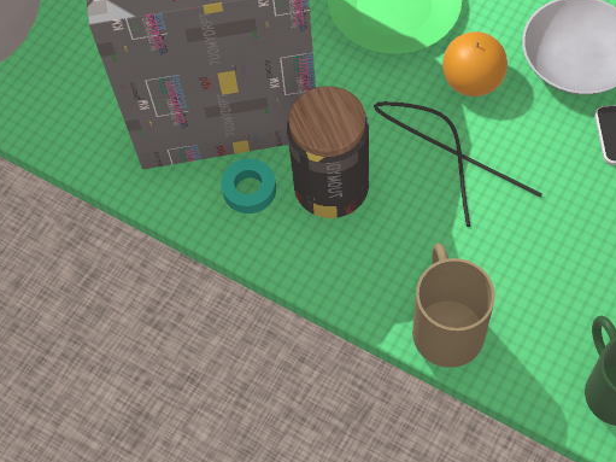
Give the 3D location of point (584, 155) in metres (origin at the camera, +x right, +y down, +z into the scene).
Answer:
(0.322, -0.089, 1.309)

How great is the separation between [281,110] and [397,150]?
0.152 m

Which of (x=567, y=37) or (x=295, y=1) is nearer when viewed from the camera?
(x=295, y=1)

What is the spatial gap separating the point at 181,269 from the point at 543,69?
31.85 inches

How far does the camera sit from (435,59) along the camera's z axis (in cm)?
137.8

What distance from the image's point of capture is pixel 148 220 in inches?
51.18

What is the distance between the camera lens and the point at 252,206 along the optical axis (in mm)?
1283

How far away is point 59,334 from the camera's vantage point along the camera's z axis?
1.891 metres

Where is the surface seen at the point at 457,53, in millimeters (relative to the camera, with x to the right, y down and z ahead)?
(173, -206, 1303)

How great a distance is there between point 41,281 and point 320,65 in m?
0.782

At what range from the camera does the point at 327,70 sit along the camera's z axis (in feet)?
4.524

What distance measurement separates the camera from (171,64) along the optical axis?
1155 mm

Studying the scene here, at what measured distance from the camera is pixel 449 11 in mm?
1393

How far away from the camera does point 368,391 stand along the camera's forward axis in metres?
1.820

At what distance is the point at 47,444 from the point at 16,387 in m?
0.114
